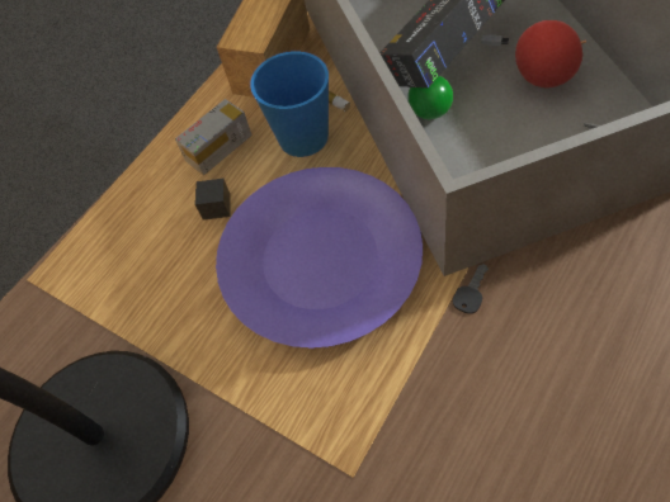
The picture puts the ball located at (432, 99) at a depth of 622 mm.
In this image, the depth of the block located at (212, 199) is roughly 608 mm.
Seen from the camera, the plate located at (319, 257) lies at a depth of 590 mm.
By my estimate, the surface at (69, 3) is 2261 mm from the camera.
The surface at (244, 39) sits 653 mm from the camera.
The surface at (604, 164) is at a depth of 510 mm.
From where the picture was taken, the surface at (523, 122) is about 640 mm away.
In camera coordinates, the surface at (78, 298) has a depth of 603 mm.
